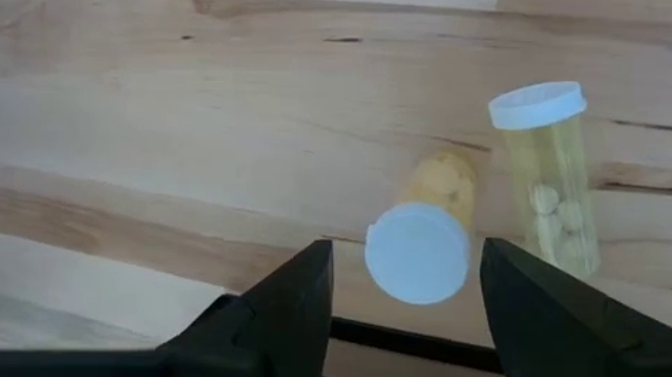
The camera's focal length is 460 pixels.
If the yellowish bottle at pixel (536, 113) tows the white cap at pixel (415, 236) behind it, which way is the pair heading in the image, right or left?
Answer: right
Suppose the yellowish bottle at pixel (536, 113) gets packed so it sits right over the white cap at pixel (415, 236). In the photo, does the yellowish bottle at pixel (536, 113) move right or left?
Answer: left
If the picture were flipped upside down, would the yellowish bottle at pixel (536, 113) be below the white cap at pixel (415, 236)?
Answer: yes
